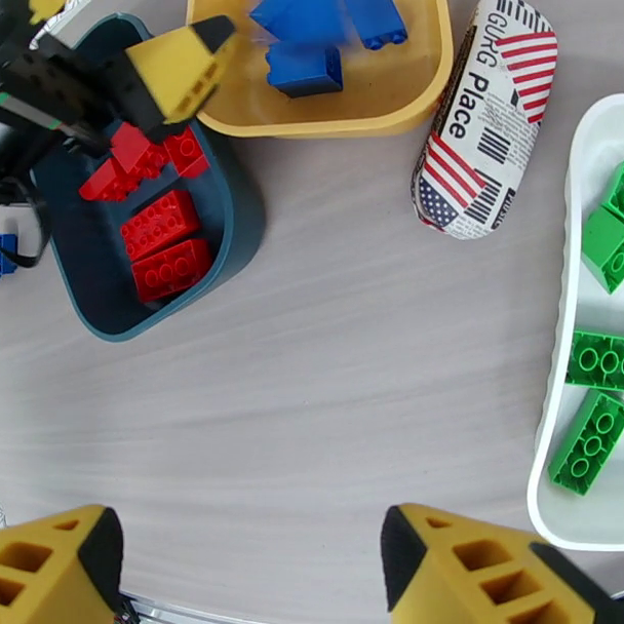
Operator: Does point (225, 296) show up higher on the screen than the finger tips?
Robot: Yes.
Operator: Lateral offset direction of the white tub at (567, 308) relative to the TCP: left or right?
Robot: Confirmed: right.
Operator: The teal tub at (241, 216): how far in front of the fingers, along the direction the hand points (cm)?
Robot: 18.9 cm along the approach axis.
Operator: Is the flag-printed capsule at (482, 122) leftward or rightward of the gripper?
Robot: Right, as far as I can tell.
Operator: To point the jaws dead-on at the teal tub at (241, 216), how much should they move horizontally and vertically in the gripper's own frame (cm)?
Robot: Move 1.2 cm left and 2.3 cm up.
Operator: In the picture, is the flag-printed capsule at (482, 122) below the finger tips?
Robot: No.
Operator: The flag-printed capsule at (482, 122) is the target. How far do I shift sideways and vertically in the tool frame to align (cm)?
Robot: It's 11.8 cm right and 9.0 cm up.
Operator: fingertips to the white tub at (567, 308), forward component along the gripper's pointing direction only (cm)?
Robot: Approx. 8.5 cm.
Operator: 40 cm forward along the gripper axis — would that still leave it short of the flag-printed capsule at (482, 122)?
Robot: no
